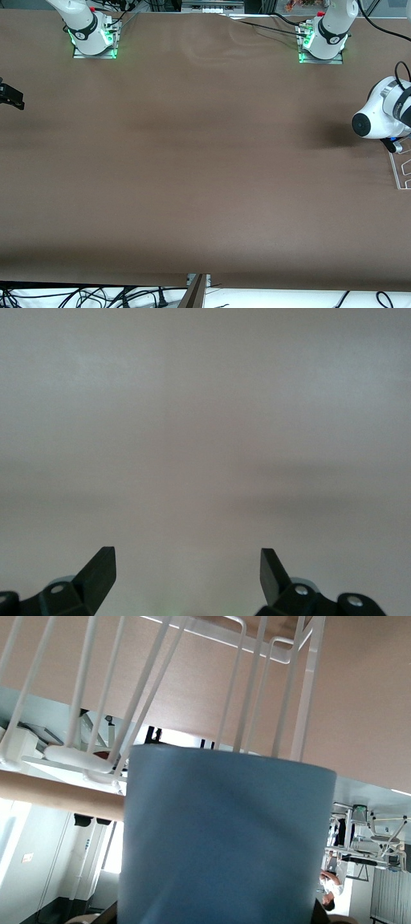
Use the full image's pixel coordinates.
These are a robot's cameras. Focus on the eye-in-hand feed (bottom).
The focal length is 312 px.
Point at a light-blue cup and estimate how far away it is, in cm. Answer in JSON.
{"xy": [223, 841], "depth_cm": 8.2}
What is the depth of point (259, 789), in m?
0.08
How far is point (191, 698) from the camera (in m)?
0.41
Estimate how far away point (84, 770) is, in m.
0.15
